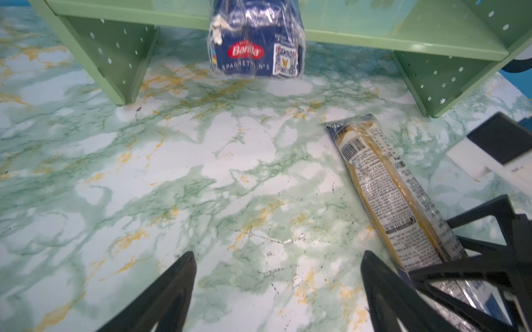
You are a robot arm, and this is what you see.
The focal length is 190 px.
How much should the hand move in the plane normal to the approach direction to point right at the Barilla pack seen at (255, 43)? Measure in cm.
The gripper should go 1.2 cm to the left and 9.5 cm up.
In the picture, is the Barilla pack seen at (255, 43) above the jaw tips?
Yes.
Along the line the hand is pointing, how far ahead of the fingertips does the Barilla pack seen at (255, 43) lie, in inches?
2.9 in or so.
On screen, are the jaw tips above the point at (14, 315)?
Yes.
